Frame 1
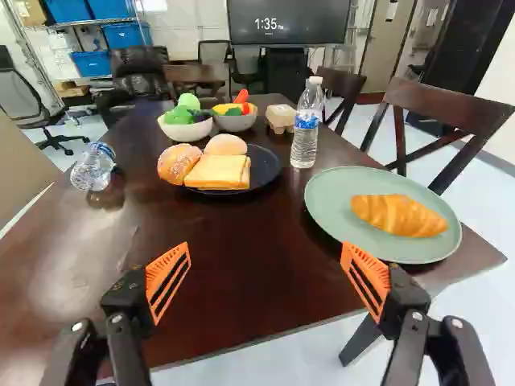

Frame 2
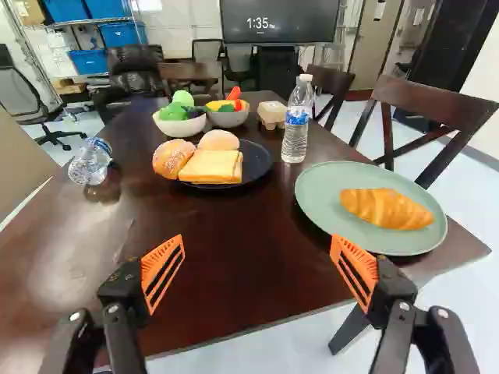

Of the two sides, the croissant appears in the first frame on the right.
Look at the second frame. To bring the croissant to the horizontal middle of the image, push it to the left.
